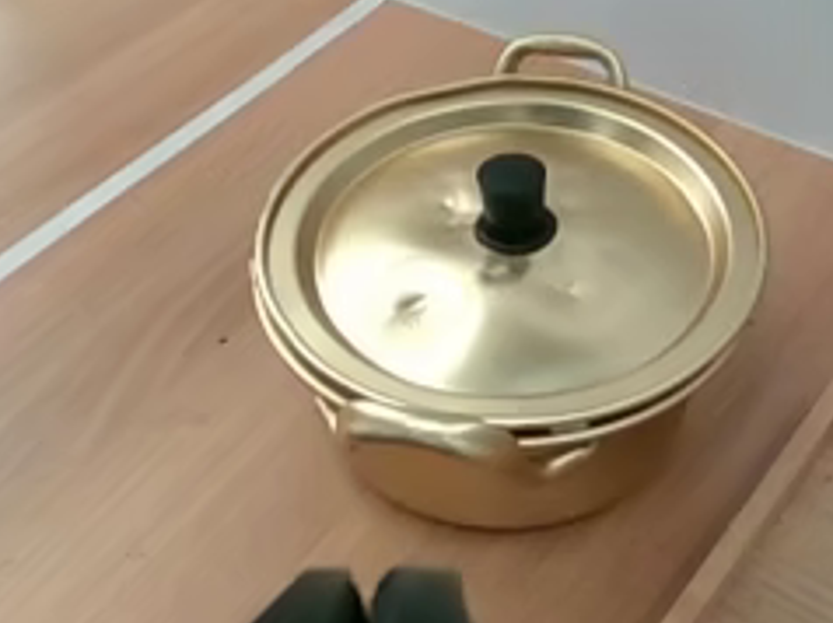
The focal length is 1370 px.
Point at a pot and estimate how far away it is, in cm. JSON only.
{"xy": [505, 271], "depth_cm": 44.3}
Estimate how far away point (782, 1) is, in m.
0.586
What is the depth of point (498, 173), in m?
0.442
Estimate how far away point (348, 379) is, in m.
0.411
